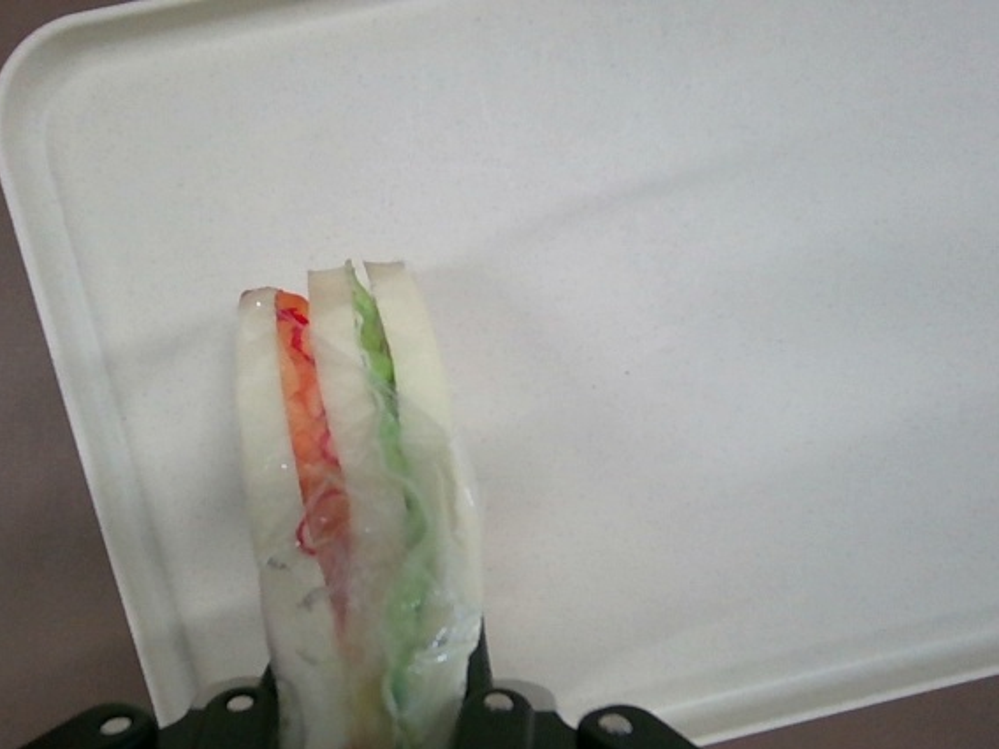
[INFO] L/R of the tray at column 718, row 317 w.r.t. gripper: right
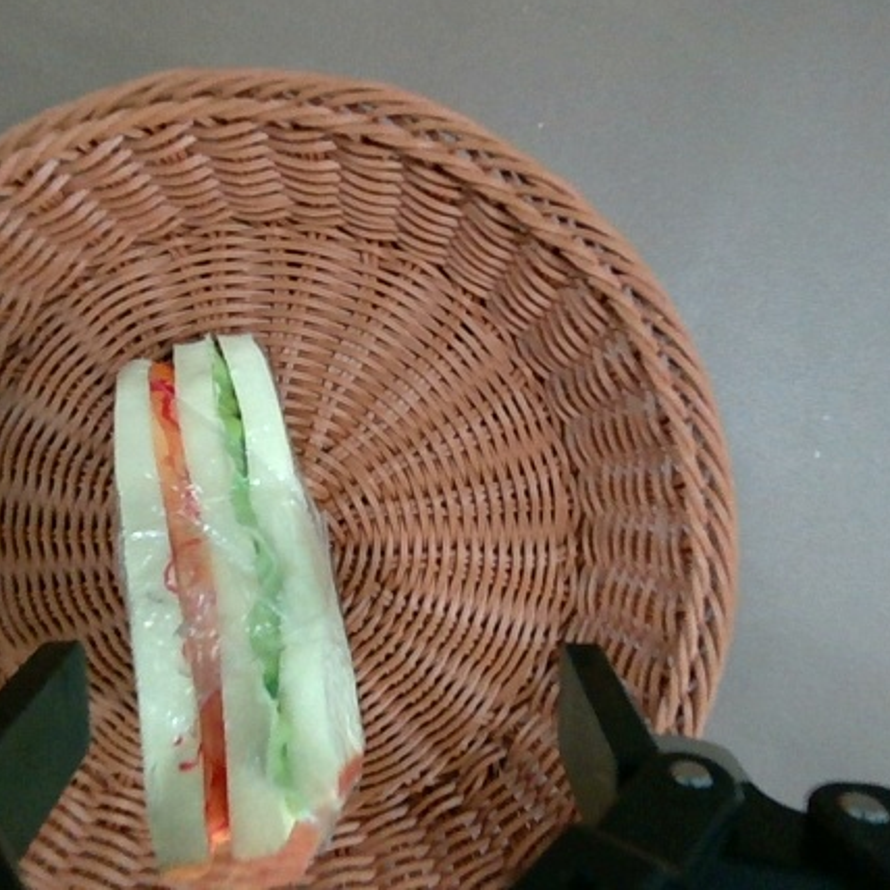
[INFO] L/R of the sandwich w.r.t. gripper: left
